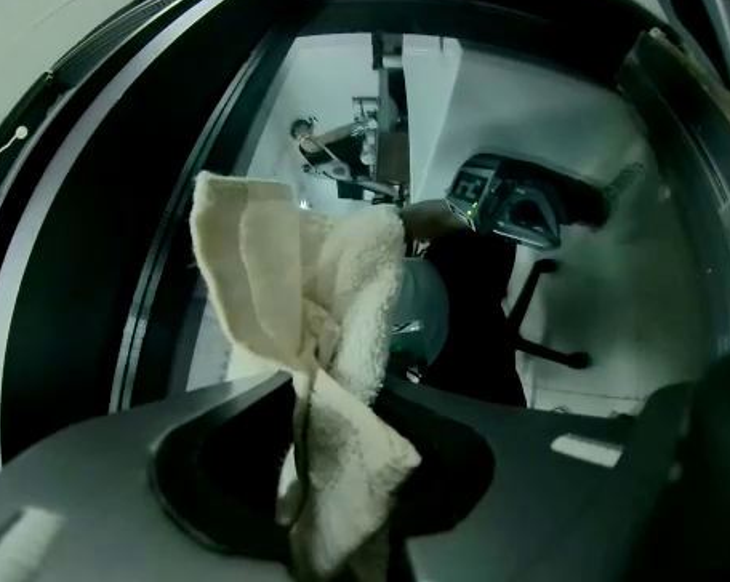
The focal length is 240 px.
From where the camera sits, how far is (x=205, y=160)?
0.178 m

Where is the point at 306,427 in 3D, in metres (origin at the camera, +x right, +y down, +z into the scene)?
(-0.021, 0.053, 0.086)

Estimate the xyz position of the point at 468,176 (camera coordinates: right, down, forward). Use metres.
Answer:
(0.179, -0.187, 0.371)

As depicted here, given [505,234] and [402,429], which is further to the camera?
[505,234]

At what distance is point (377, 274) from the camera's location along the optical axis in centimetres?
9.5

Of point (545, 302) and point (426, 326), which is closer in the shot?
point (426, 326)

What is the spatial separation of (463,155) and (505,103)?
0.695ft

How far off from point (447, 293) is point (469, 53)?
0.564 m

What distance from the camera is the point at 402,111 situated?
1341 millimetres

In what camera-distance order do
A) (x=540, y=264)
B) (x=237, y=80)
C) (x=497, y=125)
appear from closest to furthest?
(x=237, y=80) → (x=497, y=125) → (x=540, y=264)

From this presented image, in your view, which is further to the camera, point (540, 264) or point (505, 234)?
point (540, 264)

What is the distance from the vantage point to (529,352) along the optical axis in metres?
0.830

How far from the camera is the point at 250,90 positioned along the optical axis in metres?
0.216

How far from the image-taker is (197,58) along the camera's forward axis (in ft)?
0.403

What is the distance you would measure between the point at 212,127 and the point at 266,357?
230 mm

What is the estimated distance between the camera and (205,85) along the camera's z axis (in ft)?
0.481

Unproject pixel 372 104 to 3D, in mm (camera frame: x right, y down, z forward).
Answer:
(91, -1282, 1389)

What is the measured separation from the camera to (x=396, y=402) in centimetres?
7.7

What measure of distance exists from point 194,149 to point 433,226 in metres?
0.561

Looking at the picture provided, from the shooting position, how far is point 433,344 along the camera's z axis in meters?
0.574

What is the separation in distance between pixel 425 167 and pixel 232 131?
766 mm

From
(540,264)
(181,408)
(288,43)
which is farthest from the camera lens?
(540,264)

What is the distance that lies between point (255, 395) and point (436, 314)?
55.4 centimetres
